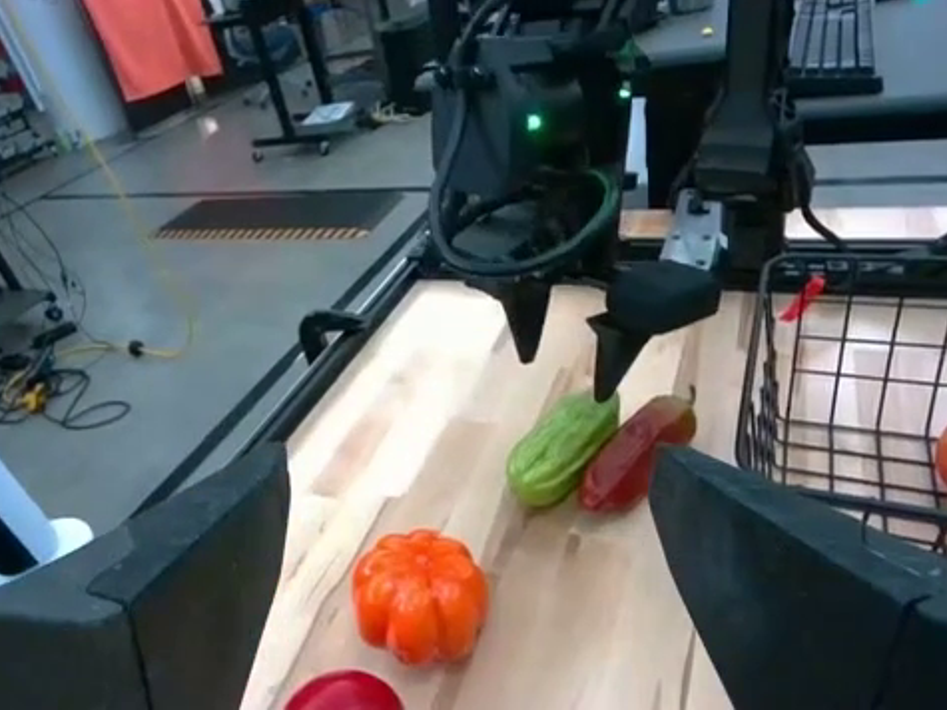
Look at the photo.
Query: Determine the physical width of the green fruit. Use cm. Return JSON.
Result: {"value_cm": 4.3}
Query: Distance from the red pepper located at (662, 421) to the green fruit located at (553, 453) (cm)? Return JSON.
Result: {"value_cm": 8.6}
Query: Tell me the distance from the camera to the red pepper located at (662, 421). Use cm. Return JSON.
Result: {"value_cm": 46.3}
